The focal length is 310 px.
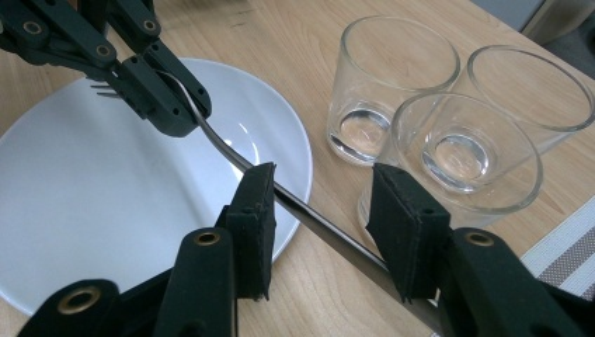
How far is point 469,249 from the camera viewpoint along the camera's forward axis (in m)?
0.07

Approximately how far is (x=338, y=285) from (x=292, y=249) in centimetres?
3.6

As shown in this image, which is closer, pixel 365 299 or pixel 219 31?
pixel 365 299

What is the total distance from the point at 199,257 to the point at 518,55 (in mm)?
233

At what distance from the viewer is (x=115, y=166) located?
8.25 inches

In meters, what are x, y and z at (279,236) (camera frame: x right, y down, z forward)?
(-0.009, 0.039, 0.176)

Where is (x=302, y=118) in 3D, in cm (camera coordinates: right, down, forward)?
(0.6, -4.3, 25.9)

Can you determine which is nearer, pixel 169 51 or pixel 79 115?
pixel 169 51

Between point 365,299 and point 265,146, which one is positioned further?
point 265,146

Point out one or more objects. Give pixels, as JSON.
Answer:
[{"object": "fork handle", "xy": [316, 216]}]

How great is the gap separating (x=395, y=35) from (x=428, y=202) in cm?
17.2

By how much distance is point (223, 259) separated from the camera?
0.06 m

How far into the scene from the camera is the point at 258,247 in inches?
2.91

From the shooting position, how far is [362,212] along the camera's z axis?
211 mm

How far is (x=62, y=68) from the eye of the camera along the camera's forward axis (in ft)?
0.88

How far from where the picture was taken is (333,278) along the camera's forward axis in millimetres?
189

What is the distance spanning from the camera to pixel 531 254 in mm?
208

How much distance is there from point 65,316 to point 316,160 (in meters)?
0.20
